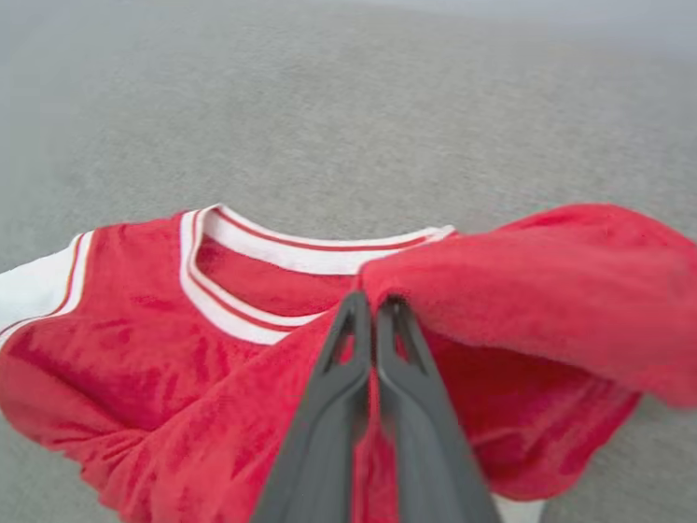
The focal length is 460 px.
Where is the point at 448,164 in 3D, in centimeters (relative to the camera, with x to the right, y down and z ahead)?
(5.9, -5.7, 26.8)

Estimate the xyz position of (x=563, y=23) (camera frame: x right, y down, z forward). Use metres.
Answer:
(0.230, -0.256, 0.484)

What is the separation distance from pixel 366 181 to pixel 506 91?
0.11 meters

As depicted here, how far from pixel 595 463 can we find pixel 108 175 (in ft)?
1.14

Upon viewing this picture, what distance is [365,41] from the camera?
36.1 centimetres

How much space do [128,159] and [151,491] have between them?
0.24m

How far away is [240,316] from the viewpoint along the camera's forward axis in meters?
0.24

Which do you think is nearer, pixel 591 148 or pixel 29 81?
pixel 591 148

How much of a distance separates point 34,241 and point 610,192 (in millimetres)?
369

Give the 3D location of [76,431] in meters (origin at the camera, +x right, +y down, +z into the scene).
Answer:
(-0.132, 0.082, 0.219)

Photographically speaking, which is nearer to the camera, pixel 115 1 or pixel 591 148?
pixel 591 148

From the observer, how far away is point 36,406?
220 mm

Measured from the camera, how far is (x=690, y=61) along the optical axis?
0.932 ft

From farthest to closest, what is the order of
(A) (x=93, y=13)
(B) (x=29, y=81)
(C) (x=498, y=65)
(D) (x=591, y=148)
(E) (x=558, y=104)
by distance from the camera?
(A) (x=93, y=13)
(B) (x=29, y=81)
(C) (x=498, y=65)
(E) (x=558, y=104)
(D) (x=591, y=148)

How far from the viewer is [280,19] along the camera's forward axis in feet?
1.35

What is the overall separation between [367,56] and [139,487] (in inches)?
12.30

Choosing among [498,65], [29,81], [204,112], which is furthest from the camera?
[29,81]

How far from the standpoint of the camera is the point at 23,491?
24.2 cm

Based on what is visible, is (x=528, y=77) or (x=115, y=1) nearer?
(x=528, y=77)

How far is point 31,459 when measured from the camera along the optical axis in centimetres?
24.8

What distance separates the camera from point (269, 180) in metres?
0.29

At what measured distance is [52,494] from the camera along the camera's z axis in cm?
23.6

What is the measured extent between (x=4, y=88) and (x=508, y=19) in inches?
21.26
